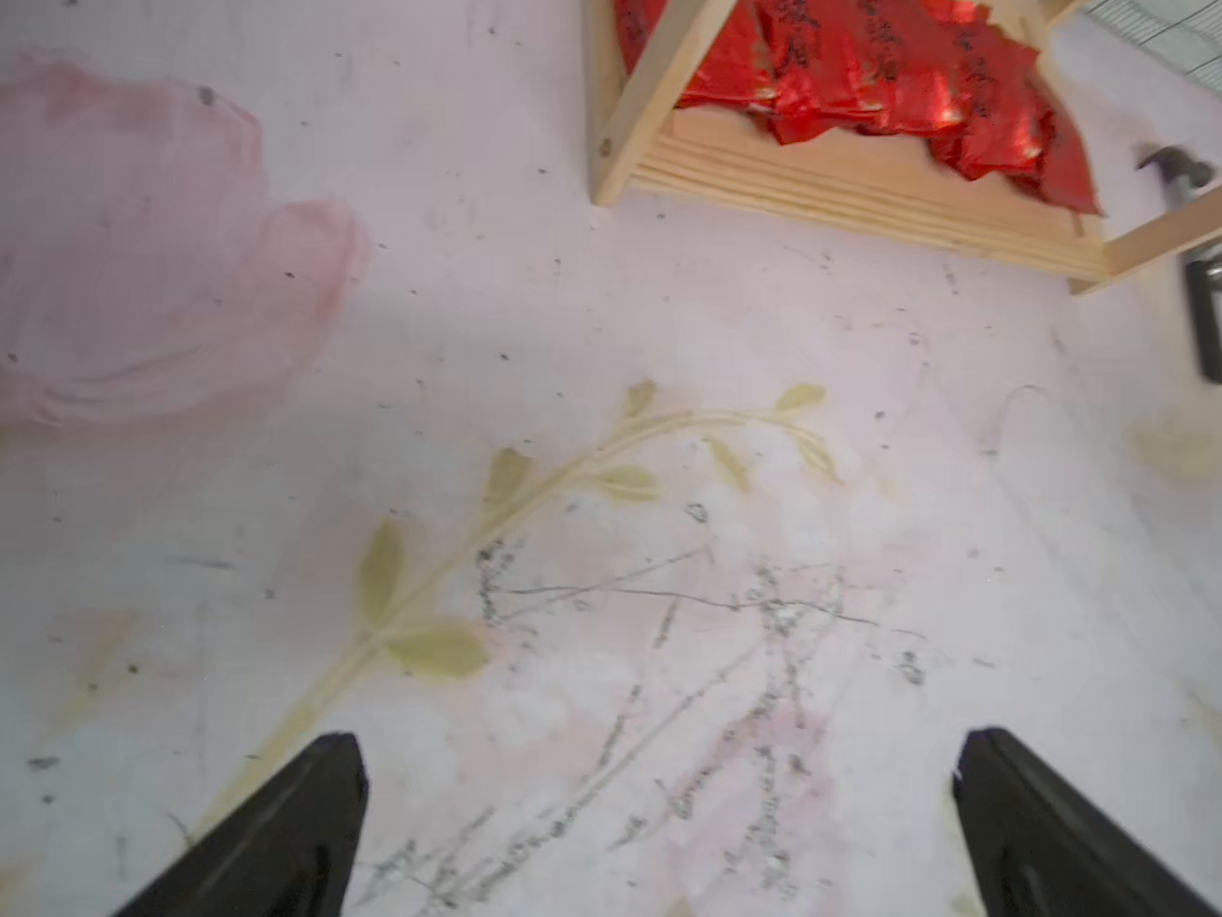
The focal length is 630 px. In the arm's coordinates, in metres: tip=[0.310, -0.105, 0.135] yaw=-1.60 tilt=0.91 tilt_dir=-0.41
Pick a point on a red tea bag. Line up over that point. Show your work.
Red tea bag: at (807, 8)
Spot straight below the gripper: (501, 716)
Error right in the picture ~ 0.088 m
Error up in the picture ~ 0.246 m
Picture right, in the arm's axes = (cos(yaw), sin(yaw)) = (cos(-1.60), sin(-1.60)) = (-0.029, -1.000)
Picture up, in the arm's axes = (-sin(yaw), cos(yaw)) = (1.000, -0.029)
Move = error right * picture right + error up * picture up = 0.088 * (-0.029, -1.000) + 0.246 * (1.000, -0.029) = (0.243, -0.095) m
Target = tip + move = (0.310, -0.105) + (0.243, -0.095) = (0.553, -0.200) m
Length of the move = sqrt(0.243**2 + (-0.095)**2) = 0.261 m
Lined up before the move (within 0.02 m)? 0.261 >= 0.02, so no
